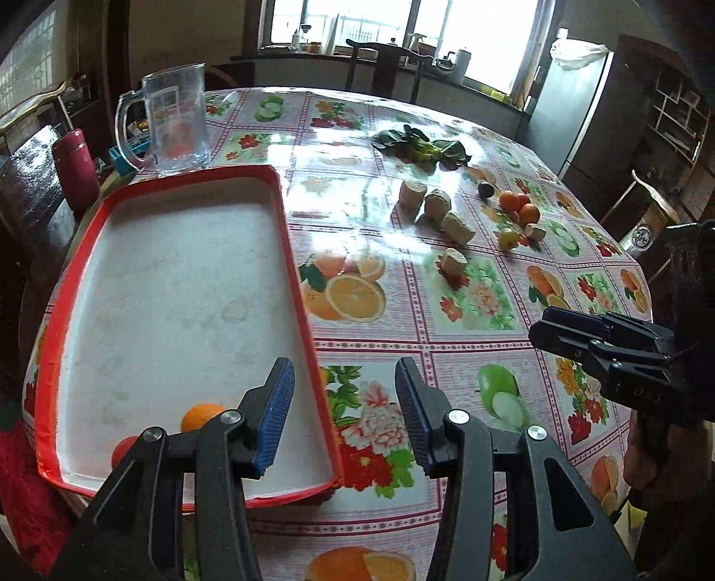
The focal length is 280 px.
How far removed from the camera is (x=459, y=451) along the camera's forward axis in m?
0.063

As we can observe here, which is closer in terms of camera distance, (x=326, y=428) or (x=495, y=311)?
(x=326, y=428)

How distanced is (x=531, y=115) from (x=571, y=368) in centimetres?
193.5

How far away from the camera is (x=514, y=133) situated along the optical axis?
1401mm

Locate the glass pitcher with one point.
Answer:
(171, 123)

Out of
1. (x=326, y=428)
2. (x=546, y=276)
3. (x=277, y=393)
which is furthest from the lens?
(x=546, y=276)

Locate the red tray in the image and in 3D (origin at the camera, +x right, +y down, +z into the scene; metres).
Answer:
[201, 298], at (-0.110, 0.004, 0.193)

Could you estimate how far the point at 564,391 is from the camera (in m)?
0.186

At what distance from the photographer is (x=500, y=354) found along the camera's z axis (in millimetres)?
203

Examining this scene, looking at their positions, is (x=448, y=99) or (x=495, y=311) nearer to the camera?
(x=495, y=311)

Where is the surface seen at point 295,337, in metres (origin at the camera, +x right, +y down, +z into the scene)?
(-0.033, 0.030, 0.183)

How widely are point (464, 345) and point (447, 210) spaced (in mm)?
161

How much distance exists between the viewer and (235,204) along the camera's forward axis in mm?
265

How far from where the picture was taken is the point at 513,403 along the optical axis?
0.575ft

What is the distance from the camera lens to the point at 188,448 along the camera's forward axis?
65mm

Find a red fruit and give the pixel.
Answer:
(121,448)

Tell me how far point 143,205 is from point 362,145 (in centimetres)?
33.1

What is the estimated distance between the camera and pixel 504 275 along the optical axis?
0.267 meters

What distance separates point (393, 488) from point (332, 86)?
5.521 ft

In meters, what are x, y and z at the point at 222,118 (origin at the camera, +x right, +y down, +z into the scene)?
(-0.209, -0.303, 0.372)
